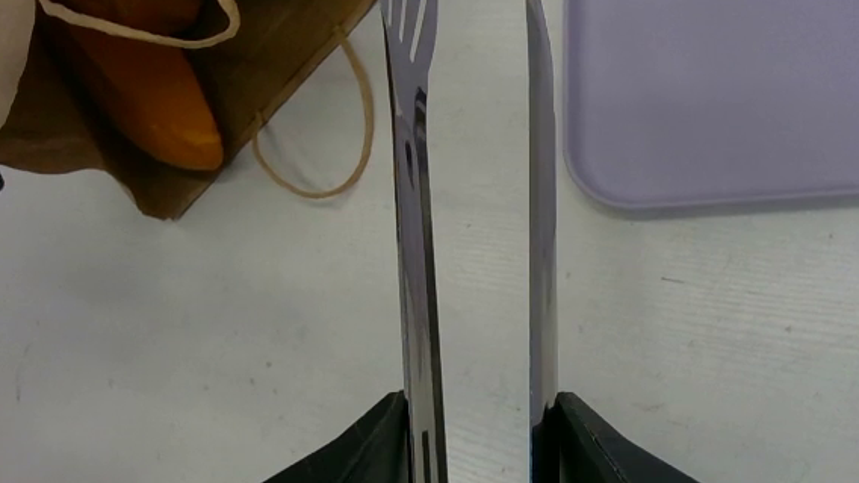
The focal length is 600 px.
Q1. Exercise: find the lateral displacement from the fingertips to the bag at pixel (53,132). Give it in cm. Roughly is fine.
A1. left 24 centimeters

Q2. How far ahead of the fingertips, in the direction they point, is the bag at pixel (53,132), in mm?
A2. ~196 millimeters

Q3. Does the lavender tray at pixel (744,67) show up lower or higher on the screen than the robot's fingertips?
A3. higher

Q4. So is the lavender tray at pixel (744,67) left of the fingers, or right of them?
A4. right

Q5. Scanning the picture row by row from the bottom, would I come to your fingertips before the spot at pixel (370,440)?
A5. no

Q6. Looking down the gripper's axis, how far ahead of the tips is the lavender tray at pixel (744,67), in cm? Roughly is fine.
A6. ~17 centimeters

